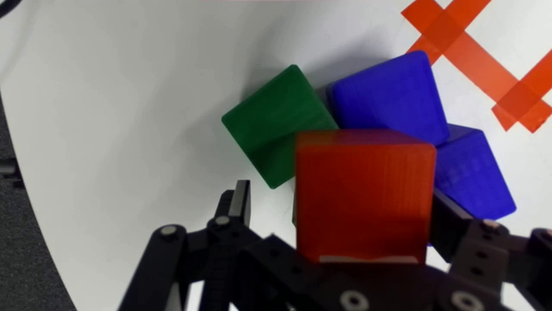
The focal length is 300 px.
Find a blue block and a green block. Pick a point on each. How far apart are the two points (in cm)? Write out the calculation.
Blue block: at (388, 97), depth: about 14.8 cm
Green block: at (276, 121), depth: about 15.6 cm
Difference in the image plane: about 5.7 cm
Depth difference = 15.6 - 14.8 = 0.8 cm
Straight-line distance = sqrt(difference in the image plane^2 + depth difference^2) = sqrt(5.7^2 + 0.8^2) = 5.8 cm
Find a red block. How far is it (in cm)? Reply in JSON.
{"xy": [366, 195], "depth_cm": 11.0}
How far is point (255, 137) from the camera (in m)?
0.16
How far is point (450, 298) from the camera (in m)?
0.07
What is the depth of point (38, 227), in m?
1.10
